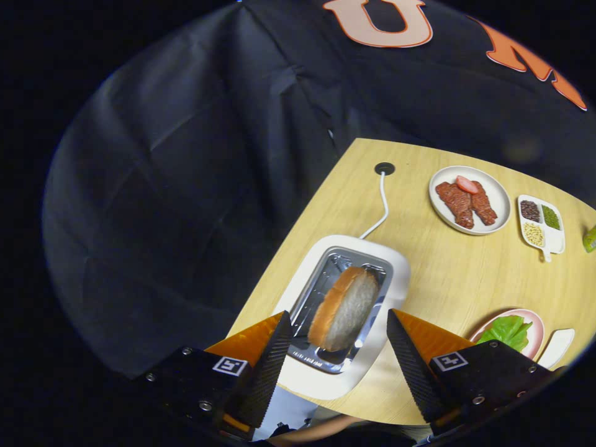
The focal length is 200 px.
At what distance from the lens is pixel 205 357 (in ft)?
0.22

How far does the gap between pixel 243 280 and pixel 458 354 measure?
869mm

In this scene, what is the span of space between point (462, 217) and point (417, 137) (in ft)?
1.55

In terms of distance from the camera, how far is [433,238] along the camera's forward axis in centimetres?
33.0

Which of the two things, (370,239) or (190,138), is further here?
(190,138)

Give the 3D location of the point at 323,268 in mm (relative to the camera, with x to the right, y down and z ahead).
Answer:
(27, 58, 221)

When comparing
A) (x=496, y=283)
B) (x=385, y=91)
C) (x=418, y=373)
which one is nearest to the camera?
(x=418, y=373)

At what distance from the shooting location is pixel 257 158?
0.78 meters

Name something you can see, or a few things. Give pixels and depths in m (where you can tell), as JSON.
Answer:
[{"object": "toaster", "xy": [390, 273], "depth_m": 0.179}, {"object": "table", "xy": [462, 279], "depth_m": 0.260}, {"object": "pink plate", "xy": [535, 329]}]

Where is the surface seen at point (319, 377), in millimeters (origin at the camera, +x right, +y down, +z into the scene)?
(11, 167, 140)

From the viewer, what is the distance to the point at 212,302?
0.71m

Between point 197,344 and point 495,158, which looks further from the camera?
point 197,344

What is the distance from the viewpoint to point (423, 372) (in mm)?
51

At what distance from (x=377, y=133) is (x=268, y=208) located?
599 millimetres

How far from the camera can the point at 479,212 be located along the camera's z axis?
29.3 cm

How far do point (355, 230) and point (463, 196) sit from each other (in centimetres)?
25.4

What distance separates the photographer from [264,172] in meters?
0.83

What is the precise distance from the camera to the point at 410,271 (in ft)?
0.57
